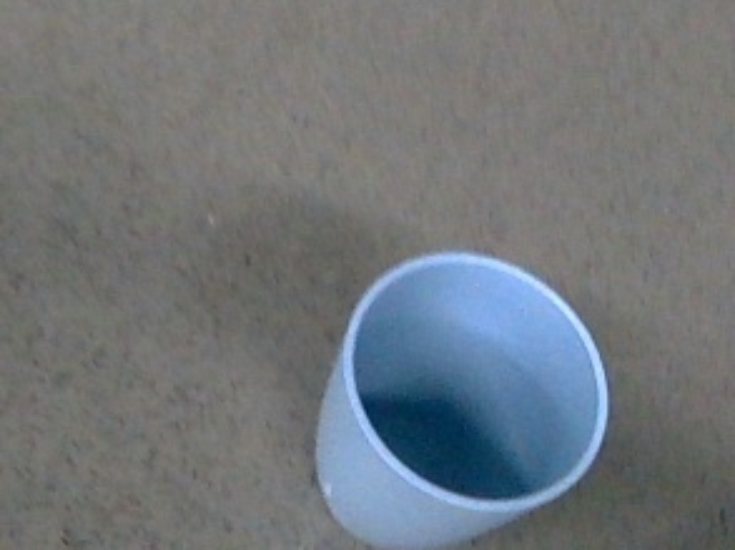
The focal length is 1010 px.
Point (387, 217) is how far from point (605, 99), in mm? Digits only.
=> 141
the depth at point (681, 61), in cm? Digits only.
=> 52.1
